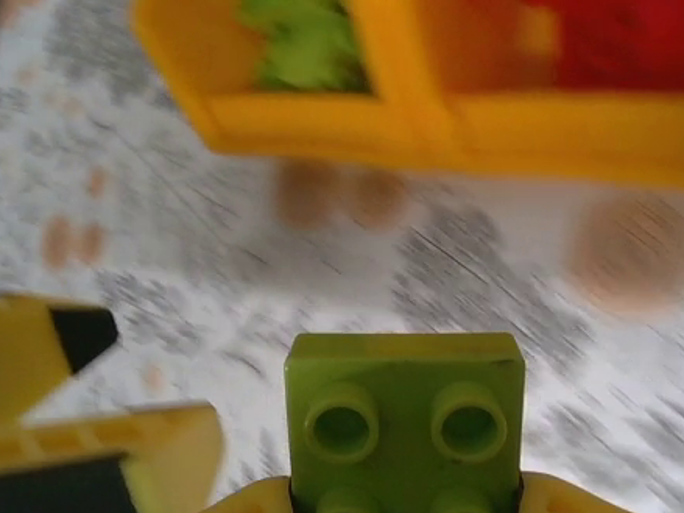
1. how much behind the spot at (471, 0) is the spot at (253, 236)
[centimetres]
11.3
2. If I'm looking through this camera, how far away is the spot at (131, 350) in centimetres?
35.5
3. If you stretched a string from the spot at (131, 350) straight to the spot at (494, 117), how long would it be in centimetres?
25.8
4. If you measured straight from the spot at (173, 150) to the spot at (471, 0) with a ruler, what would you get in centimetres?
21.0
5. How far away from the viewer does the spot at (580, 233) sit in centimetres?
20.6
6. When you look at this photo, can you tell me which of the two, the spot at (173, 150) or the spot at (494, 117), is positioned farther away from the camera that took it?
spot at (173, 150)
7. In three-dimensional space, how far apart are the spot at (30, 268) and the spot at (580, 233) in centimetres?
37.6
